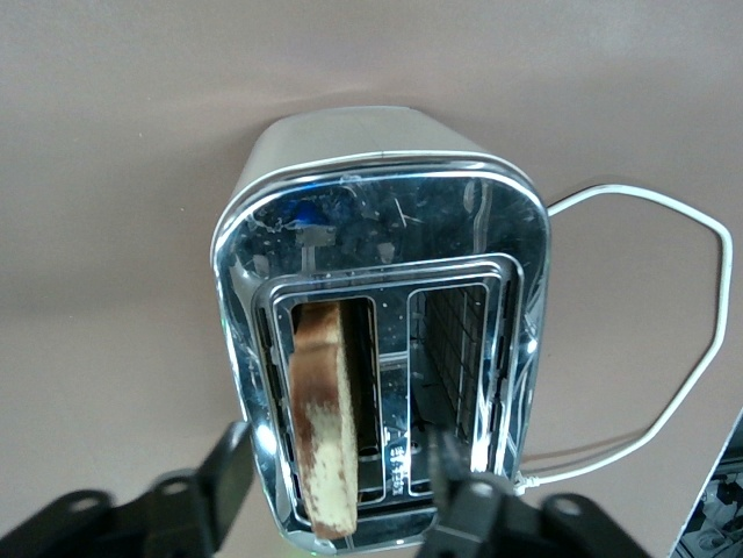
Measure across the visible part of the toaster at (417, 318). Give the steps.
Physical size ≈ 15.0 cm
Opposite edges: (228, 351), (544, 296)
Size in pixels = √((544 − 228)² + (351 − 296)²) = 321 px
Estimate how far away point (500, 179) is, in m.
0.18
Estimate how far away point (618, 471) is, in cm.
58.1
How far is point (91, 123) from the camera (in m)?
0.31
